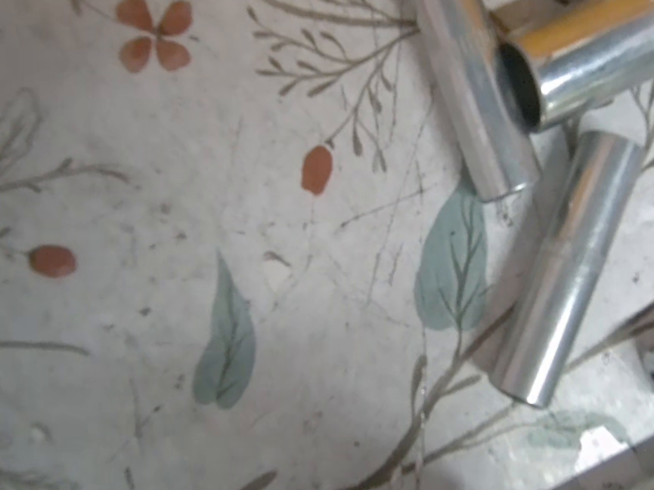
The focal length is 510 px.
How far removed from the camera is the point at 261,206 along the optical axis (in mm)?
98

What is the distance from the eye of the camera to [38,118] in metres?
0.102

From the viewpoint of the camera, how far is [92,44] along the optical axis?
10.1cm

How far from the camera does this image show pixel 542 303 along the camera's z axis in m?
0.090

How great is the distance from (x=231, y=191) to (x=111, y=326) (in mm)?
32

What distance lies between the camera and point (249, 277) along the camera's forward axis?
3.86 inches

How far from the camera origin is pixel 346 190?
0.314ft

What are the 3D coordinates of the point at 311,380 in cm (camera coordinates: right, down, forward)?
(-0.2, 2.4, 9.7)

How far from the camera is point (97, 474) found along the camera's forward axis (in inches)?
4.00

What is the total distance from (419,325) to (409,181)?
0.083 feet

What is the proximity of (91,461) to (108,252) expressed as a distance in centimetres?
3.6

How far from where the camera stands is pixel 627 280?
0.089 meters

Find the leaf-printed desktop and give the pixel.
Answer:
(38, 199)

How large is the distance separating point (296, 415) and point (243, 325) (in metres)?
0.019

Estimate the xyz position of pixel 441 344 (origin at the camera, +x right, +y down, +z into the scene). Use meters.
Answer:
(0.022, 0.018, 0.094)
